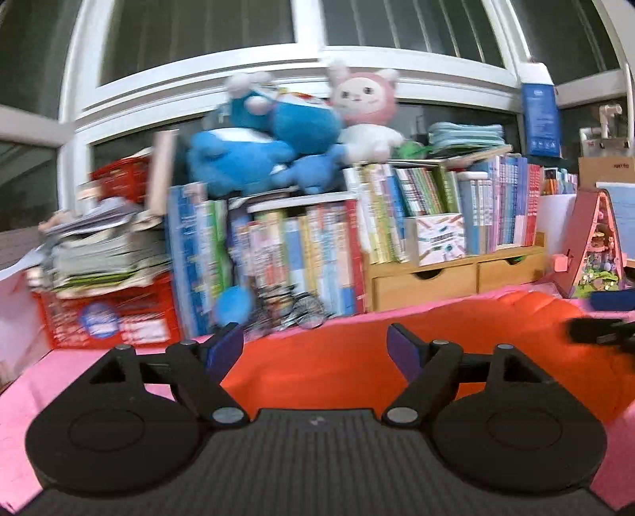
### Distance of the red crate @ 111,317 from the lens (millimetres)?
Approximately 472 millimetres

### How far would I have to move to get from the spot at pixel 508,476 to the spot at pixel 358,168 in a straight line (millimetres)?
Approximately 585 millimetres

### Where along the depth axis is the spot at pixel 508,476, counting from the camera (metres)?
Approximately 0.034 metres

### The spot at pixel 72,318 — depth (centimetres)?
Approximately 45.4 centimetres

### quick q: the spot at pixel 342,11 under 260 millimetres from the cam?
Nope

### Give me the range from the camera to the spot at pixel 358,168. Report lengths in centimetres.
Approximately 57.3 centimetres

